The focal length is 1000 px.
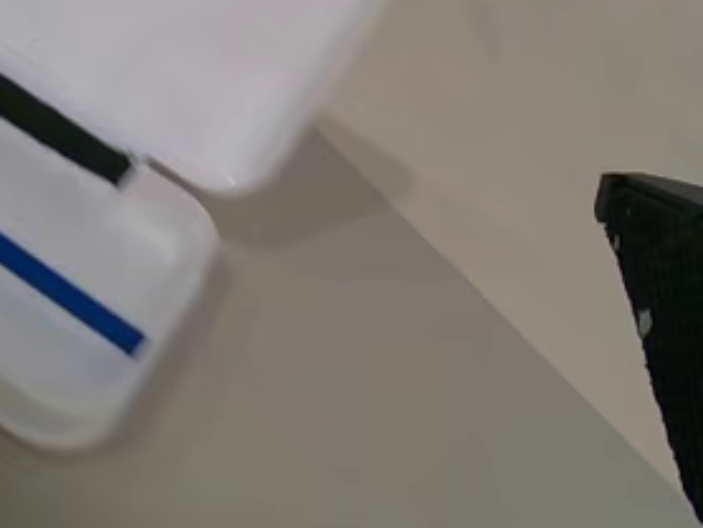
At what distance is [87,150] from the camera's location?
283mm

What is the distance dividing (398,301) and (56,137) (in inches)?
4.71

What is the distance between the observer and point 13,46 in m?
0.265

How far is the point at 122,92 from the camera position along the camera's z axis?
0.880 ft

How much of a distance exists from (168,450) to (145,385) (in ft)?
0.060

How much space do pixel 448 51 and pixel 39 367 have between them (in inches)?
11.30

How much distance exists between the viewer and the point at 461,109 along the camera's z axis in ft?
1.423

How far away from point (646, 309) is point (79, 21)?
20.5 centimetres

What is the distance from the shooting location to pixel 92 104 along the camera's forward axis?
0.885 ft

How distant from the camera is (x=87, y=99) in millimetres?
269

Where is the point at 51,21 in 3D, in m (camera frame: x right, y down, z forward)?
(-0.083, -0.067, 0.263)

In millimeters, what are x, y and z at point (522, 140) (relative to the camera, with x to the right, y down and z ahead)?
(72, -54, 440)

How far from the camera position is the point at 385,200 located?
1.196 feet

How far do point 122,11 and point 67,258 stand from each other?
0.229 ft

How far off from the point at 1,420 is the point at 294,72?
117 mm

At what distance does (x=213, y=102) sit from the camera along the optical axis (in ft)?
0.880

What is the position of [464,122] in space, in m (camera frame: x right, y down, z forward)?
(0.046, -0.060, 0.428)

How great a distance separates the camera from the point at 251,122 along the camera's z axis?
0.269 meters
